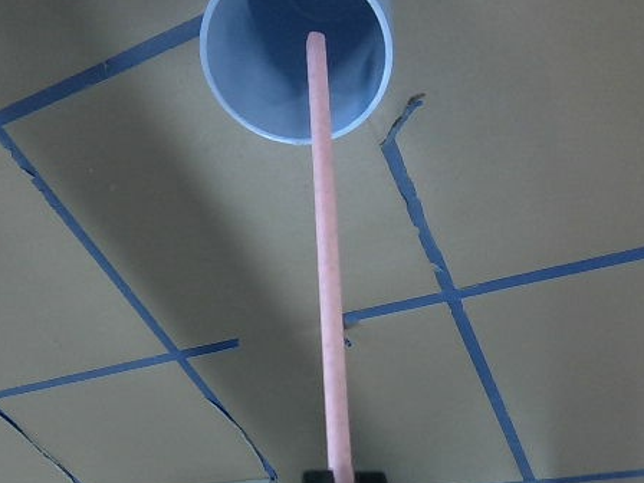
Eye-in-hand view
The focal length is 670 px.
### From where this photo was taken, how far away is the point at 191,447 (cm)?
65 centimeters

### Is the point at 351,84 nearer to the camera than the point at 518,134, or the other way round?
the point at 351,84

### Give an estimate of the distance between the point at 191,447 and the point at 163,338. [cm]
16 centimeters

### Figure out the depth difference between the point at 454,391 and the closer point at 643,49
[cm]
19 centimeters

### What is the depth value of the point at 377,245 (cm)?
46 centimeters

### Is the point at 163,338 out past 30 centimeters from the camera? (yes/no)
yes

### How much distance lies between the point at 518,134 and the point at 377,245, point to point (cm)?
12 centimeters

